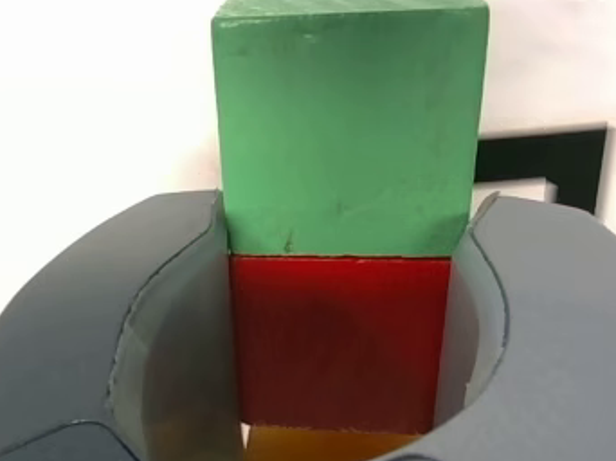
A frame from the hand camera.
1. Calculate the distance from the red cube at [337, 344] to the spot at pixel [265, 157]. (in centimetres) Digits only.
3.4
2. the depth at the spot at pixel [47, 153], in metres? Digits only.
0.235
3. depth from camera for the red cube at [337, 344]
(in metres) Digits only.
0.119
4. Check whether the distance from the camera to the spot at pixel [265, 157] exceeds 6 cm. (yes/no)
yes
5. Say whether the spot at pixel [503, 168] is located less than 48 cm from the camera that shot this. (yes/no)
yes
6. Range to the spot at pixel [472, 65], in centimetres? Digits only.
10.0
